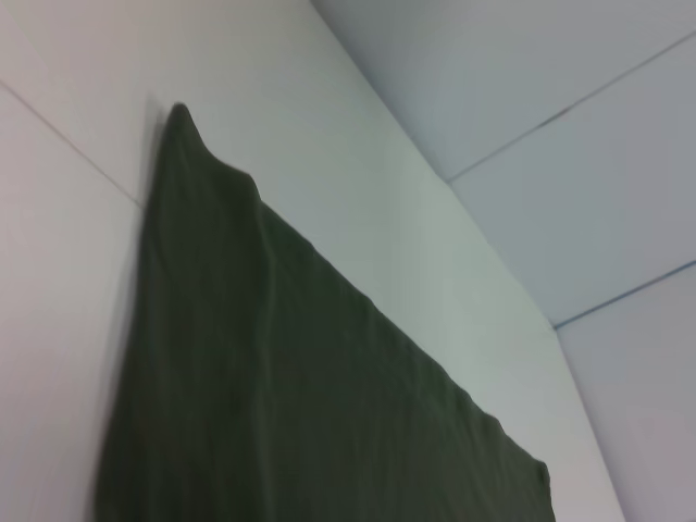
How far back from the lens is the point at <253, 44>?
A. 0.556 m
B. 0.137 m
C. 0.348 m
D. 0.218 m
A. 0.556 m
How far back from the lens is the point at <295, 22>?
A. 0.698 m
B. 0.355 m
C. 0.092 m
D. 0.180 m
A. 0.698 m
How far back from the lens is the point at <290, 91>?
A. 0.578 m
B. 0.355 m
A. 0.578 m
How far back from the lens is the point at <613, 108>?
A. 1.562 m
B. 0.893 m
B. 0.893 m
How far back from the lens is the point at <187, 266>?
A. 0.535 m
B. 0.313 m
B. 0.313 m
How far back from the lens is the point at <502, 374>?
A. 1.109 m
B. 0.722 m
B. 0.722 m
